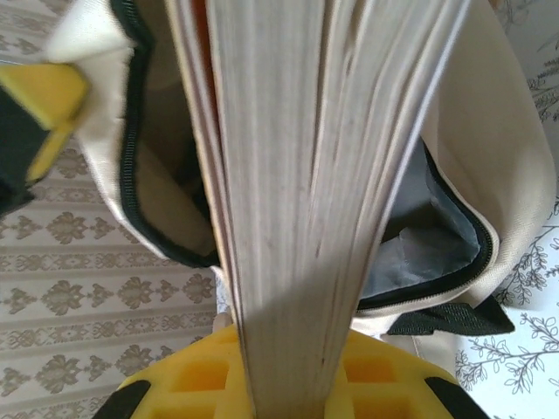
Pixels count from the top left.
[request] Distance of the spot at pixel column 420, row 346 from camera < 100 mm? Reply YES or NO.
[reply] NO
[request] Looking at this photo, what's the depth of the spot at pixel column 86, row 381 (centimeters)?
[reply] 65.9 cm
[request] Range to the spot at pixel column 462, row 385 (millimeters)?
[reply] 228 mm
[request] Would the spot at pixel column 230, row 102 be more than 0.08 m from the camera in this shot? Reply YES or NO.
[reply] NO
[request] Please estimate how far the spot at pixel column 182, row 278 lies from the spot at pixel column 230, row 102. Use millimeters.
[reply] 791 mm
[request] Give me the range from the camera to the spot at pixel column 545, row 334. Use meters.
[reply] 0.187 m
